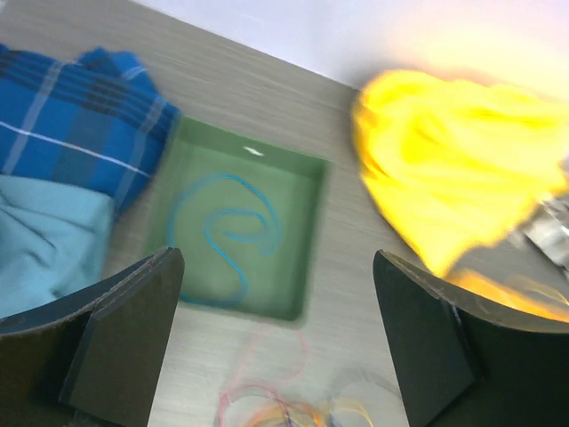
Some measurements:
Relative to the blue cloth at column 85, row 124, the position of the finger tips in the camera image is lower.
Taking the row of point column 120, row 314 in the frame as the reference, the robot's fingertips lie above it.
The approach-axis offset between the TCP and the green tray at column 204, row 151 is 0.27 m.
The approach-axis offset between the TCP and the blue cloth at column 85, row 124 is 0.22 m.
